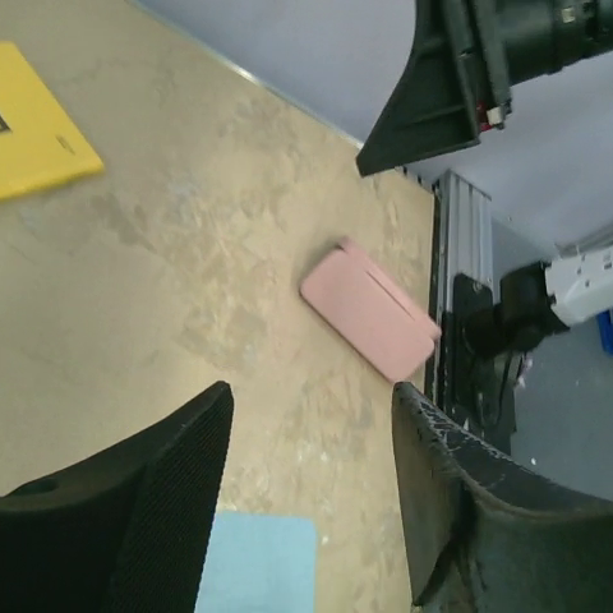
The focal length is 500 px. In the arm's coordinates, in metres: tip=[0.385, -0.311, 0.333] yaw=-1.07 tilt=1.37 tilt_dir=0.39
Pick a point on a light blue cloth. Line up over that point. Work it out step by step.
Light blue cloth: pixel (261, 561)
Where the gripper would land: (128, 513)
Error right in the image ≈ 0.117 m
Error up in the image ≈ -0.031 m
Image right, in the arm's axes = (cos(yaw), sin(yaw)) = (cos(-1.07), sin(-1.07)) = (0.480, -0.877)
Image up, in the arm's axes = (-sin(yaw), cos(yaw)) = (0.877, 0.480)
Move = error right × image right + error up × image up = 0.117 × (0.480, -0.877) + (-0.031) × (0.877, 0.480) = (0.029, -0.117) m
Target = tip + move = (0.385, -0.311) + (0.029, -0.117) = (0.414, -0.428) m
Length of the move = √(0.029² + (-0.117)²) = 0.121 m
Lined up before the move (within 0.02 m)? 0.121 ≥ 0.02, so no
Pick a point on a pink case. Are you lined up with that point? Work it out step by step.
Pink case: pixel (349, 290)
Where the gripper would land: (128, 513)
Error right in the image ≈ 0.183 m
Error up in the image ≈ 0.241 m
Image right, in the arm's axes = (cos(yaw), sin(yaw)) = (cos(-1.07), sin(-1.07)) = (0.480, -0.877)
Image up, in the arm's axes = (-sin(yaw), cos(yaw)) = (0.877, 0.480)
Move = error right × image right + error up × image up = 0.183 × (0.480, -0.877) + 0.241 × (0.877, 0.480) = (0.299, -0.045) m
Target = tip + move = (0.385, -0.311) + (0.299, -0.045) = (0.684, -0.356) m
Length of the move = √(0.299² + (-0.045)²) = 0.302 m
Lined up (within 0.02 m)? 0.302 ≥ 0.02, so no
